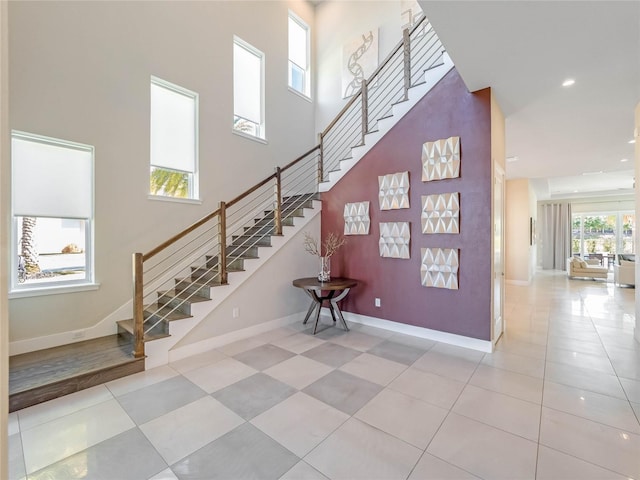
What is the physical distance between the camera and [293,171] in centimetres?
632

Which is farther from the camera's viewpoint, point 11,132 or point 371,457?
point 11,132

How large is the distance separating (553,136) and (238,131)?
18.4ft

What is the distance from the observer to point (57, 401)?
2.44 metres

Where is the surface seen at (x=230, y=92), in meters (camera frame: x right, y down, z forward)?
(-1.65, -2.72, 5.20)

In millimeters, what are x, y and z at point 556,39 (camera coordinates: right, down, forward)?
(2066, -1751, 2461)

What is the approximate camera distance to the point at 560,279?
9.57m

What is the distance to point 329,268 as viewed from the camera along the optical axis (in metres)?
4.54

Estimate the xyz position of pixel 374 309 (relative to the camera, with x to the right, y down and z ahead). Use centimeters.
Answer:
(85, 109, 442)

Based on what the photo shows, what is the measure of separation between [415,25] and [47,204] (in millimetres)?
5293

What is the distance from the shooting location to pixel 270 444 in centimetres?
192

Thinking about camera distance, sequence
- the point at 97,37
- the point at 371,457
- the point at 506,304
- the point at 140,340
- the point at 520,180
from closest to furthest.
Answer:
the point at 371,457
the point at 140,340
the point at 97,37
the point at 506,304
the point at 520,180

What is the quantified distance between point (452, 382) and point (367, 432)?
1.17 meters

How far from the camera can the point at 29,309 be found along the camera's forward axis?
3152 millimetres

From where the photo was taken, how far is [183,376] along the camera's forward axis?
2.88 meters

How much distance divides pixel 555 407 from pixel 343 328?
8.60 feet

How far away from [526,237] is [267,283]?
808 centimetres

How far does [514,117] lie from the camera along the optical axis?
162 inches

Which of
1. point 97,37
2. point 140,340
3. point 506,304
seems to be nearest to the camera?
point 140,340

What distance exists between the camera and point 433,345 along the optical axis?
3.68m

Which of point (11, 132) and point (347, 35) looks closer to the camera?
point (11, 132)

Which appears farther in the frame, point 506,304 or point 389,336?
point 506,304

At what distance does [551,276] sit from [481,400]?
34.8 ft
